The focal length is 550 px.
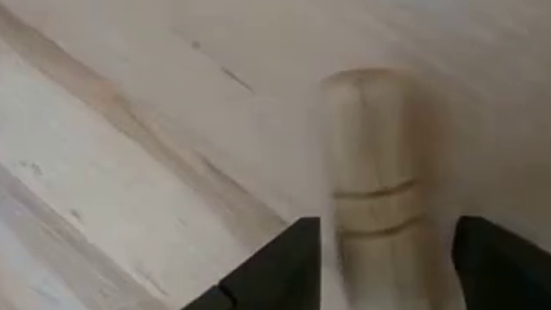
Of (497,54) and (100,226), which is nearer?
(497,54)

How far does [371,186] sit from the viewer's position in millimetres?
102

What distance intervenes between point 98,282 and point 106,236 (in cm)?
1.5

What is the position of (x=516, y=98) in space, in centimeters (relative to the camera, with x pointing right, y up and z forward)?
(4.3, 1.0, 9.3)

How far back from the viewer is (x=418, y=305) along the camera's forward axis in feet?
0.349

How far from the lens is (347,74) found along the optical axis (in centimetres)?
10.4

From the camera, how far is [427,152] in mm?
103

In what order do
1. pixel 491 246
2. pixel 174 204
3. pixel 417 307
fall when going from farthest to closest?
pixel 174 204, pixel 417 307, pixel 491 246

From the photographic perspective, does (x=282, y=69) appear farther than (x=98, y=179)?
No

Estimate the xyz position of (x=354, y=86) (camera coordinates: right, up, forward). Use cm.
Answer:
(1.5, 1.3, 10.0)

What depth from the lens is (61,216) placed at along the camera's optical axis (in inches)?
6.17

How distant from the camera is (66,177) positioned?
0.152 metres

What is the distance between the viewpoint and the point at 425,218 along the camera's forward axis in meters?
0.107

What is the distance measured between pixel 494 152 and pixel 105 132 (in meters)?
0.094

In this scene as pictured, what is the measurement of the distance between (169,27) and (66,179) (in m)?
0.055

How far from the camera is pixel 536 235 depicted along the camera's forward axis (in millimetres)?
97

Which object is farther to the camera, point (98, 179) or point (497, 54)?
point (98, 179)

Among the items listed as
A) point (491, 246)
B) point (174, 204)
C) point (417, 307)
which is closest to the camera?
point (491, 246)

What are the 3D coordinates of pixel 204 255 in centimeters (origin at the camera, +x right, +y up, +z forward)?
(-1.7, -2.5, 13.6)

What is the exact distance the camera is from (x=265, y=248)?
0.089m

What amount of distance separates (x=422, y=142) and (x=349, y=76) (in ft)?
0.063

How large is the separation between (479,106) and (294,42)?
0.039m

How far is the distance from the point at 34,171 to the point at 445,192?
11.3cm
